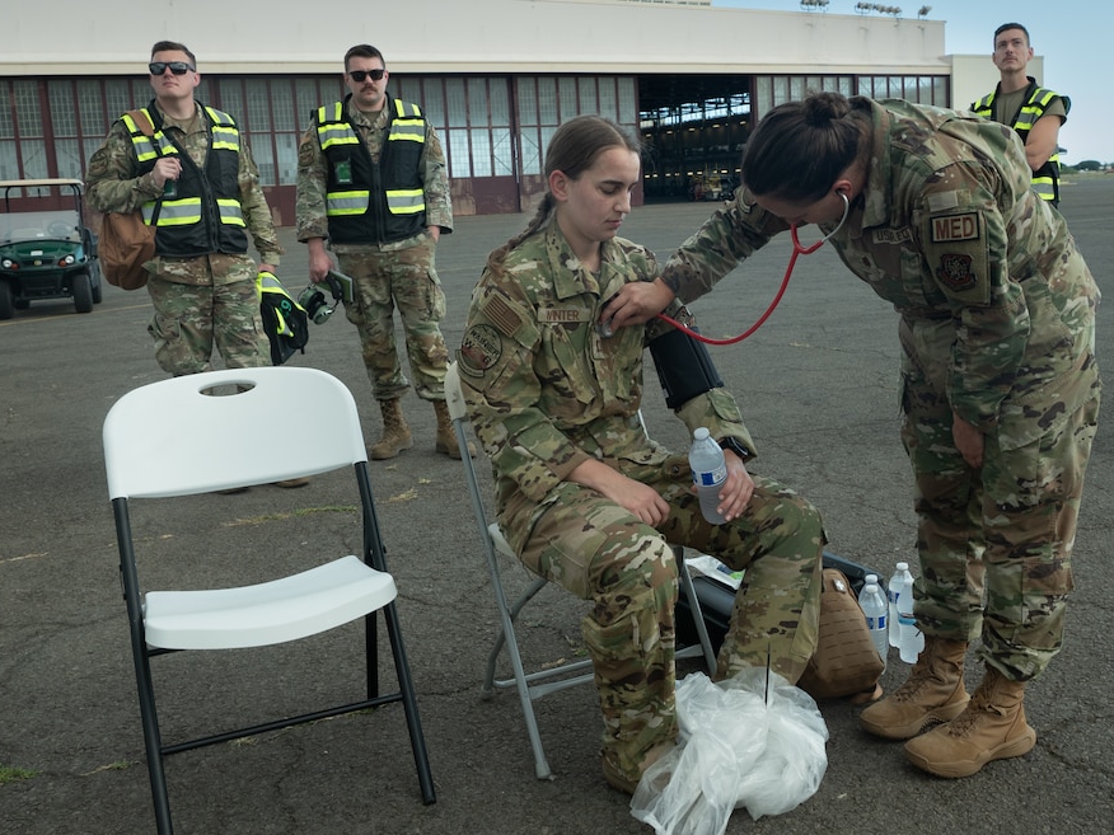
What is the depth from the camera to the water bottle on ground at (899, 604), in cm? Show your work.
Edge pixels: (898, 562), (900, 656)
Real size parallel to the image plane ≈ 31.4 cm
Size in pixels = √((900 − 898)² + (656 − 562)²) = 94 px
Focal length ≈ 1130 px
Distance from the camera = focal length × real size ÷ size in pixels = 1130 × 31.4 ÷ 94 = 377.5 cm
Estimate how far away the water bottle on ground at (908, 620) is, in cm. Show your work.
Edge pixels: (897, 563), (914, 663)
Real size parallel to the image plane ≈ 33.4 cm
Size in pixels = √((914 − 897)² + (663 − 563)²) = 101 px
Distance from the camera = focal length × real size ÷ size in pixels = 1130 × 33.4 ÷ 101 = 373.7 cm
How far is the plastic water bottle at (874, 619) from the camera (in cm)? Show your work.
Edge pixels: (869, 574), (884, 667)
Real size parallel to the image plane ≈ 30.4 cm
Size in pixels = √((884 − 869)² + (667 − 574)²) = 94 px
Distance from the camera = focal length × real size ÷ size in pixels = 1130 × 30.4 ÷ 94 = 365.4 cm
